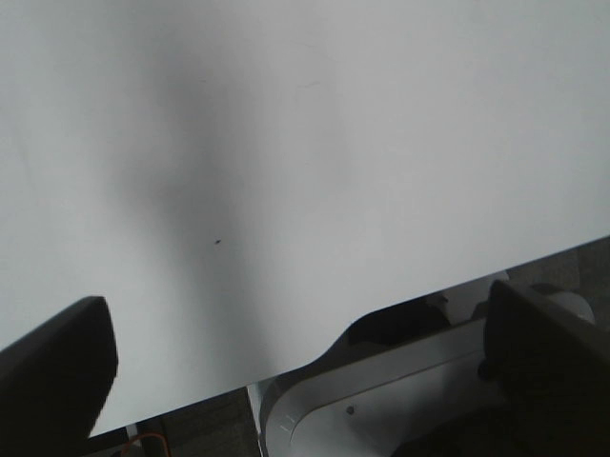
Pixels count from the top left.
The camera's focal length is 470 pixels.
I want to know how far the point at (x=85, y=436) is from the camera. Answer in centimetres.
Estimated at 10.6 centimetres.
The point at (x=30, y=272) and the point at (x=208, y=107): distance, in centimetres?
Close to 15.2 centimetres.
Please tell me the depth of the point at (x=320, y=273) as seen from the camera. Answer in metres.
It's about 0.346 metres away.
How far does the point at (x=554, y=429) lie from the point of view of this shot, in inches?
It's 3.8 inches away.
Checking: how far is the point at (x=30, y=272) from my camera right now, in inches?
Somewhere near 11.7 inches.
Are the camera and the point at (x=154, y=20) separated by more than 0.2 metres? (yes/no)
Yes.
